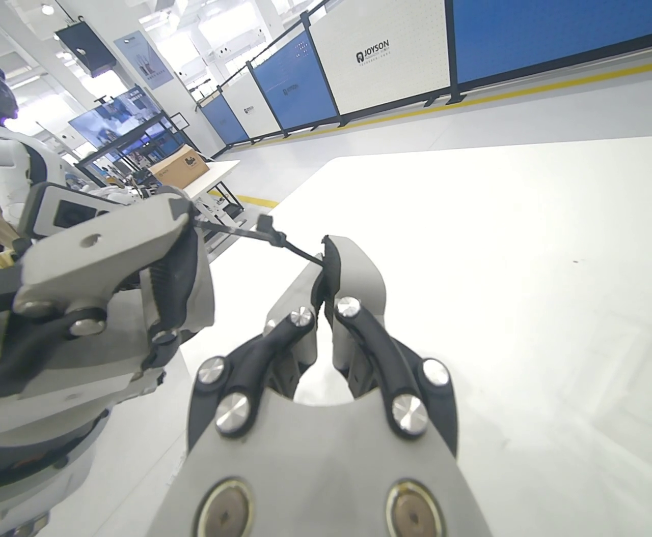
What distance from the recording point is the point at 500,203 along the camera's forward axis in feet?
0.984

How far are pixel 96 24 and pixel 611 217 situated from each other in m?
5.264

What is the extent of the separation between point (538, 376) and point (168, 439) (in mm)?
1538

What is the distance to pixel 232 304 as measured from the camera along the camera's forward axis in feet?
1.286

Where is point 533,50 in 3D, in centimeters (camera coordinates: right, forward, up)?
(132.5, 157.9, 140.7)

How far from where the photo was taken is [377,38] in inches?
79.32

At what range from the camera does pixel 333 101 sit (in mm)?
2752

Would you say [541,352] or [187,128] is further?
[187,128]

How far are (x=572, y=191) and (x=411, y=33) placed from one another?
7.748ft

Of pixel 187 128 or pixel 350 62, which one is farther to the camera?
pixel 187 128

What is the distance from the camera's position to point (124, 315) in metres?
0.098

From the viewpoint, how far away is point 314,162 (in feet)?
7.993

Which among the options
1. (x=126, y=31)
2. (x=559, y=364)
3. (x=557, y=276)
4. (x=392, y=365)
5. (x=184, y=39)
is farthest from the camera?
(x=184, y=39)

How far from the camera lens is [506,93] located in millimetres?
1741

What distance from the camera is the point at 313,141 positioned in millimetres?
2875

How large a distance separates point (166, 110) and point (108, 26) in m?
1.038

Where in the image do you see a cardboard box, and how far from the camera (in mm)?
[179,165], 1625 mm

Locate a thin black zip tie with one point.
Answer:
(278, 237)

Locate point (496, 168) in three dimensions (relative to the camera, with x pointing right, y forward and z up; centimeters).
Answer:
(23.5, 34.7, 12.8)
